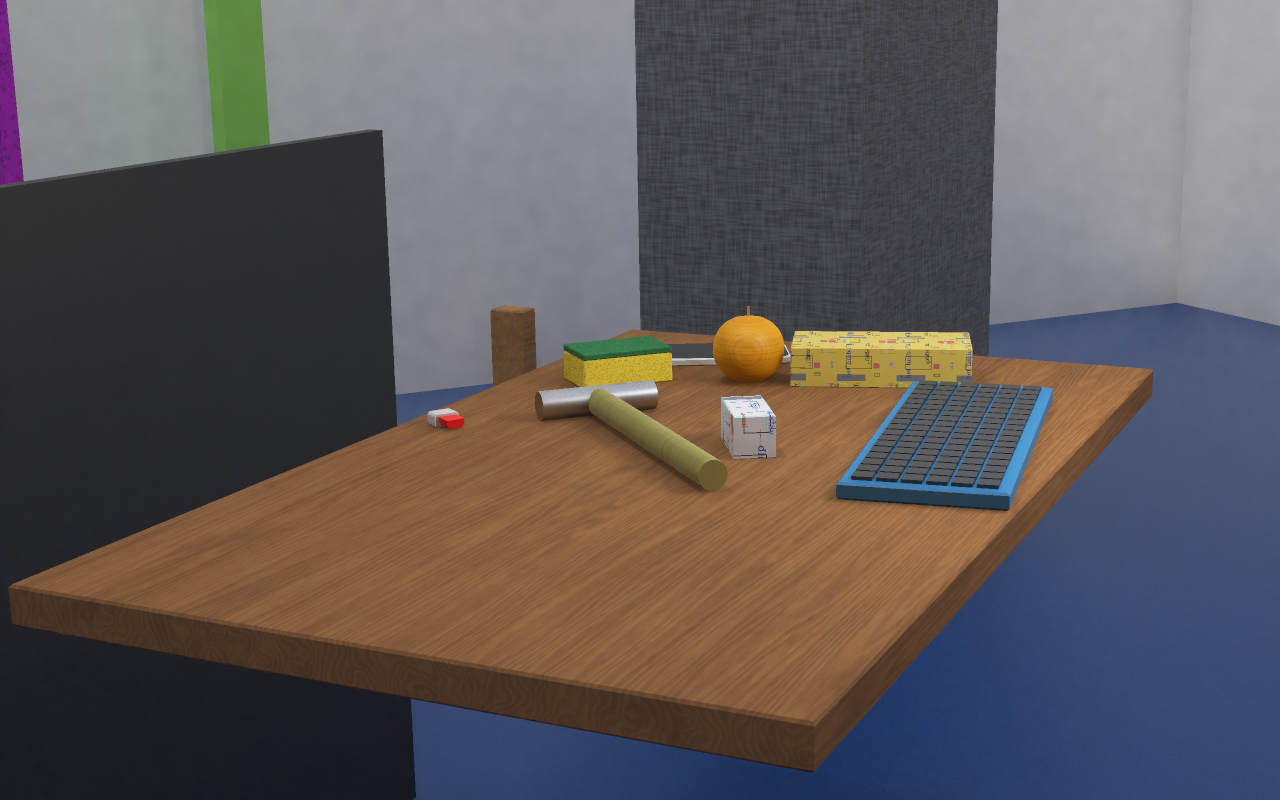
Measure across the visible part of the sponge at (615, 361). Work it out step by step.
True size: about 10.5 cm
Endpoints: (564, 364), (671, 358)
Apparent size = sqrt((671 - 564)^2 + (364 - 358)^2) = 107 px
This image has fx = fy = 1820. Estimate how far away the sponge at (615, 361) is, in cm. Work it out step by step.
Distance = focal length * true size / apparent size = 1820 * 10.5 / 107 = 178.6 cm
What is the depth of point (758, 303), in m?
3.278
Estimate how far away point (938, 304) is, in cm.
362.3
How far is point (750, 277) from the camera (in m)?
3.274
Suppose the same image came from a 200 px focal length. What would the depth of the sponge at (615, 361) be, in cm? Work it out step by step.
Distance = focal length * true size / apparent size = 200 * 10.5 / 107 = 19.6 cm
